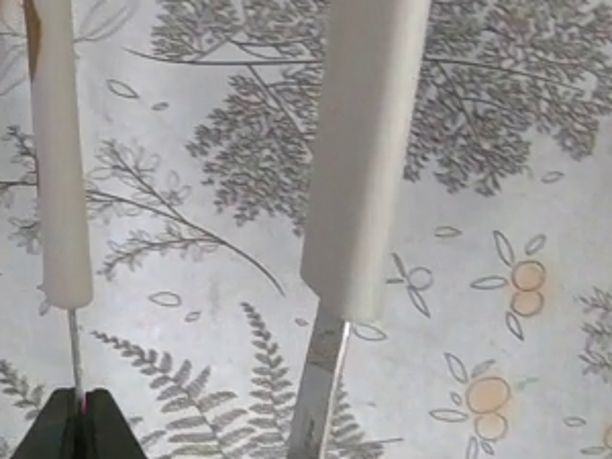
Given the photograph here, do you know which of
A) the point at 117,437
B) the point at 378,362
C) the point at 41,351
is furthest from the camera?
the point at 378,362

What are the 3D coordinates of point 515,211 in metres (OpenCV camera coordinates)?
(0.057, -0.005, 0.269)

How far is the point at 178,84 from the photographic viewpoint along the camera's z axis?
0.240 meters

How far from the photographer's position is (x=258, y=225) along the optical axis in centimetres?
25.1

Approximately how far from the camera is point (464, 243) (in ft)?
0.874

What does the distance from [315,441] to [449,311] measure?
5.4 cm

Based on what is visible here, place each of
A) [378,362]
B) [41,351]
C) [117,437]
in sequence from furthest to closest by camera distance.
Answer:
[378,362], [41,351], [117,437]

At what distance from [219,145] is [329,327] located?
0.199 feet

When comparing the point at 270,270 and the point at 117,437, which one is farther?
the point at 270,270

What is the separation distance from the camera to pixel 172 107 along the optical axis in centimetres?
24.1

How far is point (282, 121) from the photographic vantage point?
0.249 m

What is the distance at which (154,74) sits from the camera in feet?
0.782

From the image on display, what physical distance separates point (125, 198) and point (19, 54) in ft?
0.159

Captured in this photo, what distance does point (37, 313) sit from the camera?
23.8cm

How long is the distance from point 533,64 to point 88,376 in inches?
5.93

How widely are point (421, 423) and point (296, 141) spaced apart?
9.1cm

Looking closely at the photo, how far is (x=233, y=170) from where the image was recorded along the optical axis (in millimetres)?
247

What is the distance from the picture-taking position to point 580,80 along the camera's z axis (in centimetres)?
26.9

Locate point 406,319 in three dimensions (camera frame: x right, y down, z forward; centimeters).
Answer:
(2.7, 2.6, 26.5)

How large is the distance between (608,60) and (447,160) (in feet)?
0.168

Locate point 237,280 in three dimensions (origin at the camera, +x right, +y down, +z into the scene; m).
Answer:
(-0.020, 0.015, 0.251)

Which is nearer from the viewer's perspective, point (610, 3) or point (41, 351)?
point (41, 351)

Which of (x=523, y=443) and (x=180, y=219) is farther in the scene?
(x=523, y=443)
